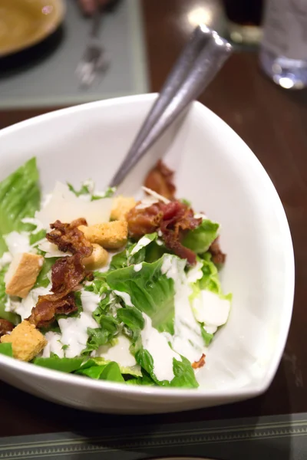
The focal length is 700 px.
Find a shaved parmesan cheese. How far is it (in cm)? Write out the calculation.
Position in the image: (73, 208)
Endpoints: (37, 211), (110, 209)
Size in pixels = √((110 - 37)² + (211 - 209)²) = 73 px
Real size ≈ 5.0 cm
Depth = focal length · real size / size in pixels = 700 · 5.0 / 73 = 47.9 cm
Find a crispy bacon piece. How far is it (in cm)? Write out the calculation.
Position in the image: (63, 273)
Endpoints: (47, 325), (80, 218)
Size in pixels = √((80 - 47)² + (325 - 218)²) = 112 px
Real size ≈ 6.8 cm
Depth = focal length · real size / size in pixels = 700 · 6.8 / 112 = 42.5 cm
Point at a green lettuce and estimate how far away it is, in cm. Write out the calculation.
Position in the image: (147, 292)
Endpoints: (124, 268), (173, 331)
Size in pixels = √((173 - 124)² + (331 - 268)²) = 80 px
Real size ≈ 5.0 cm
Depth = focal length · real size / size in pixels = 700 · 5.0 / 80 = 43.8 cm
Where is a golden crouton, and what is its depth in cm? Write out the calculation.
Position in the image: (107, 234)
Endpoints: (79, 229), (127, 234)
Size in pixels = √((127 - 79)² + (234 - 229)²) = 48 px
Real size ≈ 3.2 cm
Depth = focal length · real size / size in pixels = 700 · 3.2 / 48 = 46.7 cm
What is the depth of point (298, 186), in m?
0.57
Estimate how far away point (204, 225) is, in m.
0.47
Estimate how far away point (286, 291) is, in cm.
40.5
